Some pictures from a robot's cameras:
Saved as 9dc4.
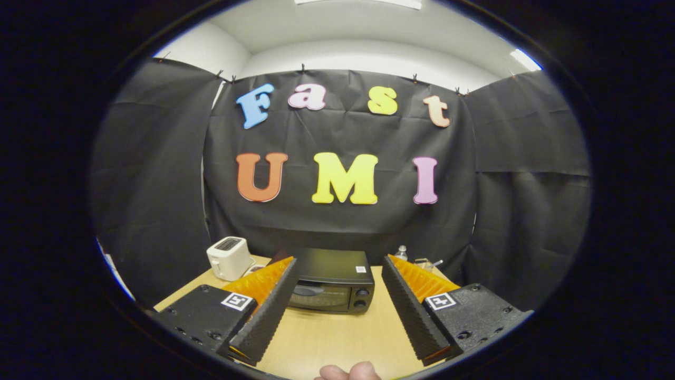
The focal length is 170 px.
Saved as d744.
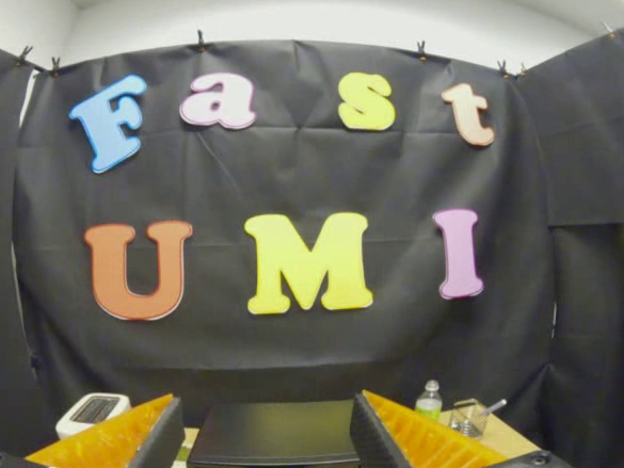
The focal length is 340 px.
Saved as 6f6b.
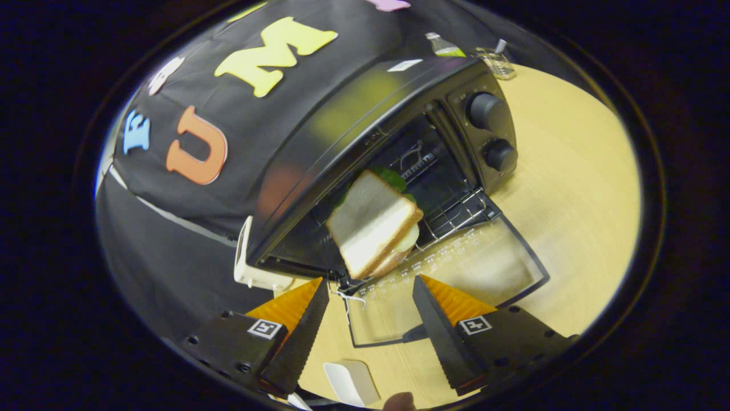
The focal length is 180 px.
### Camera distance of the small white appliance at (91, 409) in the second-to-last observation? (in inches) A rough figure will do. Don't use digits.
twenty-one inches

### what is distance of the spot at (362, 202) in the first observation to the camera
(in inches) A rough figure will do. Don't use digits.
thirty-five inches

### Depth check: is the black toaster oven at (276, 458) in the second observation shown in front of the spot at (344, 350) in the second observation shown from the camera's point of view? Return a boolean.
true

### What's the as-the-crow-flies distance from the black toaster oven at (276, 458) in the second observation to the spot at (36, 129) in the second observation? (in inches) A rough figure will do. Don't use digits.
fifty-four inches

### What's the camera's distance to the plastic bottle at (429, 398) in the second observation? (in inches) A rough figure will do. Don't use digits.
twenty-six inches

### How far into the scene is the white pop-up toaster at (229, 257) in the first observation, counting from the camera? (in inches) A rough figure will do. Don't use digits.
twenty inches

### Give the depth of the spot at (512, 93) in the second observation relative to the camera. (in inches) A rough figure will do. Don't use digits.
forty-five inches

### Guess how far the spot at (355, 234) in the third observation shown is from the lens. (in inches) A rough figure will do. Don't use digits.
seven inches

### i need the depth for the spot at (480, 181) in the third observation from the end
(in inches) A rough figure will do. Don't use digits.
thirty-four inches

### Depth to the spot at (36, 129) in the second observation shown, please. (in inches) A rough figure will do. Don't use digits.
thirty-six inches

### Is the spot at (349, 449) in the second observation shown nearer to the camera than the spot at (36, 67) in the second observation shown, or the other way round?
the spot at (349, 449) in the second observation shown

